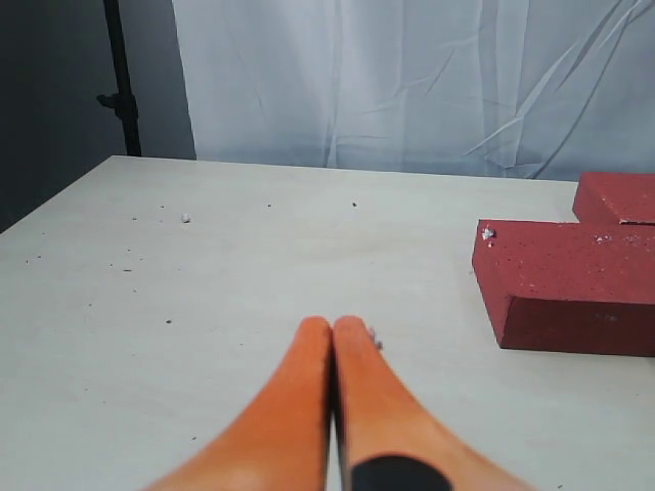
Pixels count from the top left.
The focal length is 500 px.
forward distance from fingertips along the gripper's axis to the jutting brick seen at (573, 282) - 245 mm.
the jutting brick seen at (573, 282) lateral offset from jaws - 187 mm right.
